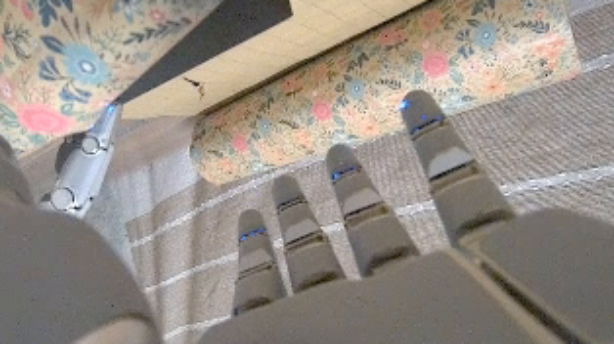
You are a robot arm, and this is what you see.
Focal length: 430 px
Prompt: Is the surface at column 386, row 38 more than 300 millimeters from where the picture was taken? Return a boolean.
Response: true

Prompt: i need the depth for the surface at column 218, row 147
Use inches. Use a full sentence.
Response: In this image, the depth of the surface at column 218, row 147 is roughly 23.9 inches.

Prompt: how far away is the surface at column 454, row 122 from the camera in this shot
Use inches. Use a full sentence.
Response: From where the picture was taken, the surface at column 454, row 122 is about 24.1 inches away.

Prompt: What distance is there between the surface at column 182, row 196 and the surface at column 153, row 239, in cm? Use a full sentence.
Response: Between the surface at column 182, row 196 and the surface at column 153, row 239, the distance is 16.3 centimeters.

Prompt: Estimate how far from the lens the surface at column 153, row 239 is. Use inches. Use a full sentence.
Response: The surface at column 153, row 239 lies at roughly 39.9 inches from the camera.

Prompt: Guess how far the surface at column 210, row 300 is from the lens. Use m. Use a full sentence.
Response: Measured from the camera, the surface at column 210, row 300 is 0.915 meters away.

